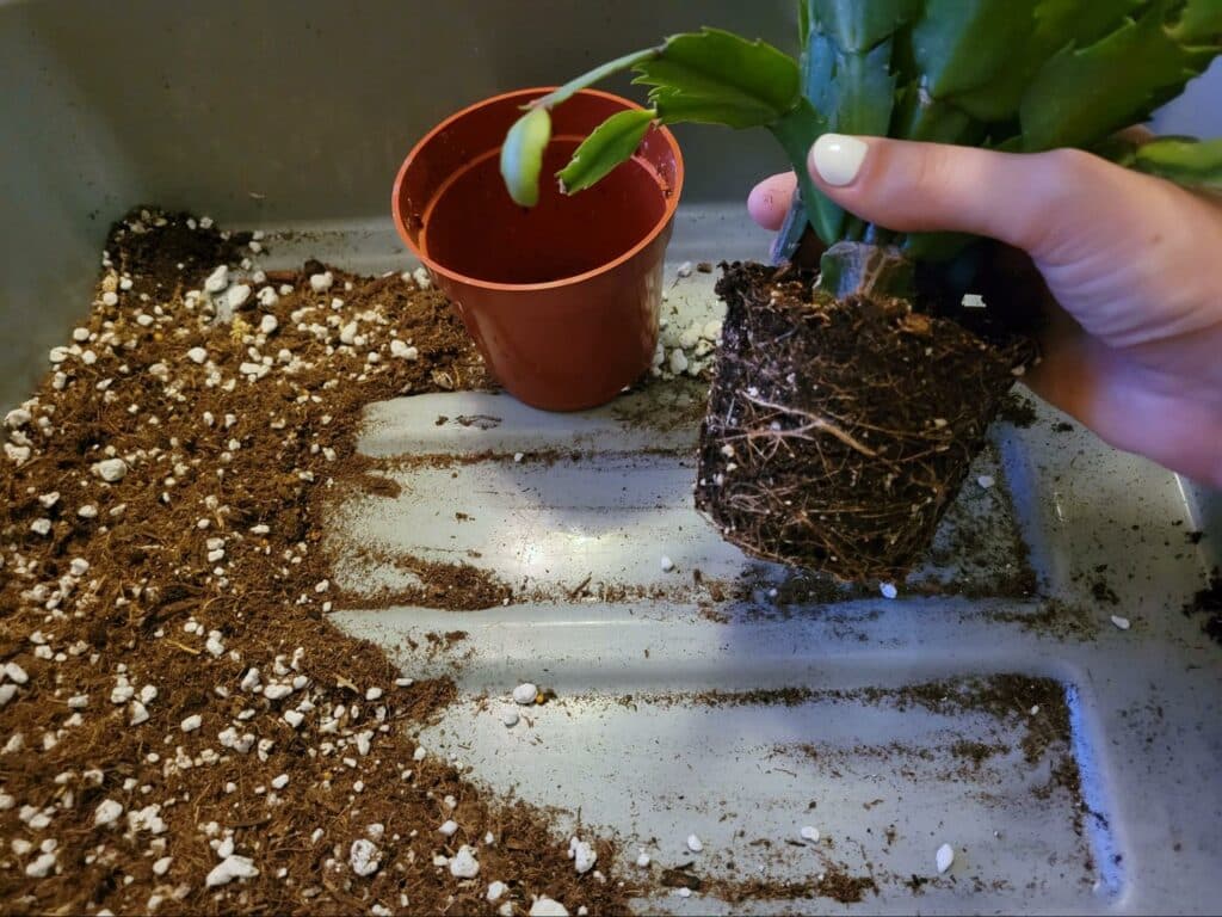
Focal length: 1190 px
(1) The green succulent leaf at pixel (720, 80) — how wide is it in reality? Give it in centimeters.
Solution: 2.0 centimetres
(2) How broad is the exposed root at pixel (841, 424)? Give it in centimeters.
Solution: 8.1 centimetres
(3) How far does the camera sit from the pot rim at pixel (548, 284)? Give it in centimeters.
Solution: 33.0 centimetres
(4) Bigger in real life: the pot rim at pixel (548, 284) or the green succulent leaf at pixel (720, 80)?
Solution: the pot rim
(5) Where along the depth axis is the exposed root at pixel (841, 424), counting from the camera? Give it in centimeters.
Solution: 28.0 centimetres
